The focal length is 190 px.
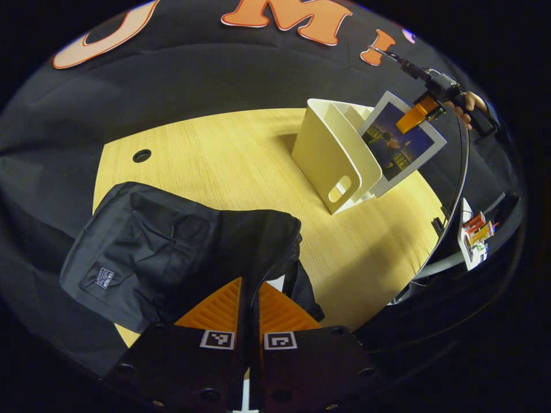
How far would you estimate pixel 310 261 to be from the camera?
1.165 feet

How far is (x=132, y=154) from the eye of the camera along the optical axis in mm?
394

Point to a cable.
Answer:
[458, 190]

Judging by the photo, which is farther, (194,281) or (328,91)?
(328,91)

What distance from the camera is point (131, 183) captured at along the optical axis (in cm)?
28.3

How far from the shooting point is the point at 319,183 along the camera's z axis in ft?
1.416

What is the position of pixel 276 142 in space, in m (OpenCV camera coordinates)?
(0.009, -0.218, 0.524)

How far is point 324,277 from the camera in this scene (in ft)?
1.128

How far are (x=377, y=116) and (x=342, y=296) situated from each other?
18.12 inches

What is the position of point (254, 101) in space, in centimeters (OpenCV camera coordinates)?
(-5.8, -42.1, 55.0)

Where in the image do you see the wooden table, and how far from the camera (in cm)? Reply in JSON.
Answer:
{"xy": [237, 166], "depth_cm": 44.1}

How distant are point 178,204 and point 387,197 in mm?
589

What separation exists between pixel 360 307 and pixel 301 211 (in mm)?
291

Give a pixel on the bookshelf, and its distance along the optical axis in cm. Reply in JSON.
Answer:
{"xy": [329, 155], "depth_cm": 36.9}

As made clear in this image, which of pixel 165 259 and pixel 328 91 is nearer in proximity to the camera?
pixel 165 259

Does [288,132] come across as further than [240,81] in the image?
Yes

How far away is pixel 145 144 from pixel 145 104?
0.146 m

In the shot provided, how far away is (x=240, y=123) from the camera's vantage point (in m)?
0.541

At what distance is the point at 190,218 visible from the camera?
0.303 meters

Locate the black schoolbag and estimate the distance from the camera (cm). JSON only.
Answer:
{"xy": [151, 258], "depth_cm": 23.5}

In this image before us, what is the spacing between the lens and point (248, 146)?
488 millimetres
